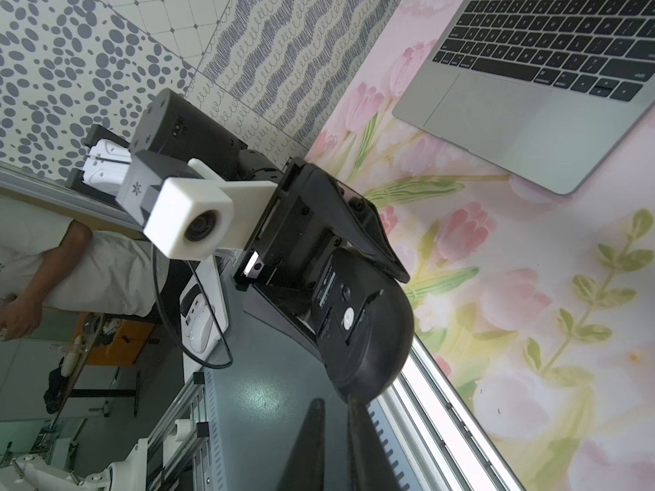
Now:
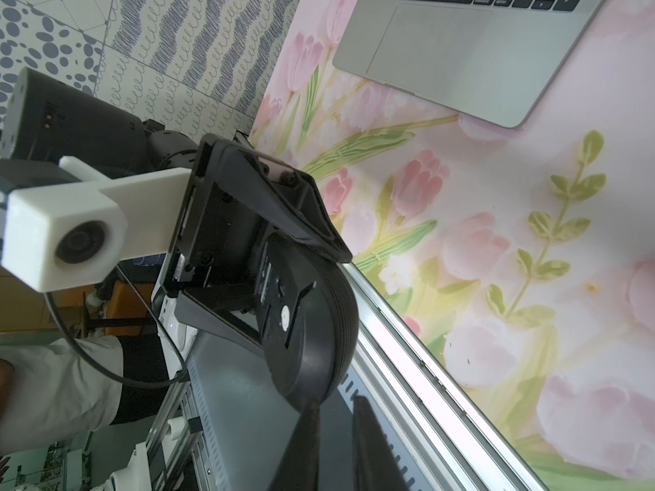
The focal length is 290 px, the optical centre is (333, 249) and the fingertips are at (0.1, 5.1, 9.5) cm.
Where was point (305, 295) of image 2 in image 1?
[372, 300]
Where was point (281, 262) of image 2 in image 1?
[347, 271]
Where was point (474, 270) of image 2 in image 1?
[512, 321]
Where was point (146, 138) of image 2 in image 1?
[237, 154]
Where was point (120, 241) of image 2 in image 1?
[224, 231]
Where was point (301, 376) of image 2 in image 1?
[361, 369]
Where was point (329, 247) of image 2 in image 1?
[391, 265]
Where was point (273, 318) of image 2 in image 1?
[333, 319]
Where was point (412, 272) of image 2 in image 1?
[449, 313]
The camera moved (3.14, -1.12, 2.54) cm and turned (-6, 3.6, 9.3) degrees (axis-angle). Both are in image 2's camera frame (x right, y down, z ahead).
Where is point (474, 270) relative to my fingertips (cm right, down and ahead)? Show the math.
Same point in image 1: (512, 321)
Lens distortion: small
Without the rotation = (512, 321) rotated by (6, -3.6, -9.3) degrees = (492, 261)
Parallax in x = 492 - 474 = 18 px
Pixels from centre = 492 - 333 = 159 px
Depth = (focal length · move right - pixels from centre · move ahead) / parallax = (290 · 3.14 - 159 · 2.54) / 18 = (910.6 - 403.86) / 18 = 506.74 / 18 = 28.2 cm
Right of the camera = (x - centre x) · depth / focal length = (474 - 333) · 28.2 / 290 = 13.7 cm
Down from the camera = (y - centre y) · depth / focal length = (270 - 249) · 28.2 / 290 = 2.0 cm
From the fingertips = (right, down, depth) - fingertips = (13.7, 2.0, 28.2) - (0.1, 5.1, 9.5) = (13.6, -3.1, 18.7) cm
Between the fingers? no
